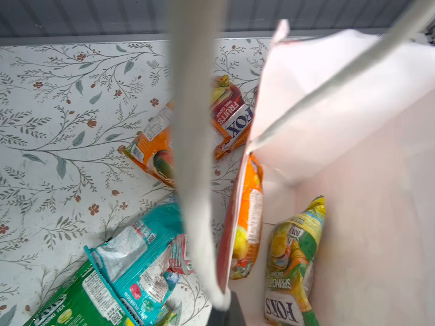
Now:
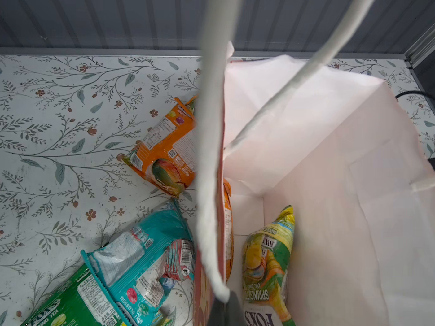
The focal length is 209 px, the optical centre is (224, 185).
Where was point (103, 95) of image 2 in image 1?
[101, 85]
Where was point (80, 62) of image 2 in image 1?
[77, 50]
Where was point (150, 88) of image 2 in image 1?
[149, 75]
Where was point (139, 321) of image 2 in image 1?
[144, 317]
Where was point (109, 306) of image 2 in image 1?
[114, 302]
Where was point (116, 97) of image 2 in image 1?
[115, 87]
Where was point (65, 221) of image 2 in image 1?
[68, 216]
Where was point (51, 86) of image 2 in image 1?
[48, 77]
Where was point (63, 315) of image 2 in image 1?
[69, 311]
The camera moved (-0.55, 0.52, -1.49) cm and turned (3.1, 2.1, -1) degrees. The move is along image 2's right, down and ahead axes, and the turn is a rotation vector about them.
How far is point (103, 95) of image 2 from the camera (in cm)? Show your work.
In image 1: (101, 85)
Lens distortion: small, but non-square pixels can throw off triangulation
Depth by eye ≈ 41.9 cm
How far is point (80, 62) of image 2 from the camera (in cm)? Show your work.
In image 1: (77, 50)
Lens distortion: small, but non-square pixels can throw off triangulation
Depth by eye ≈ 43.7 cm
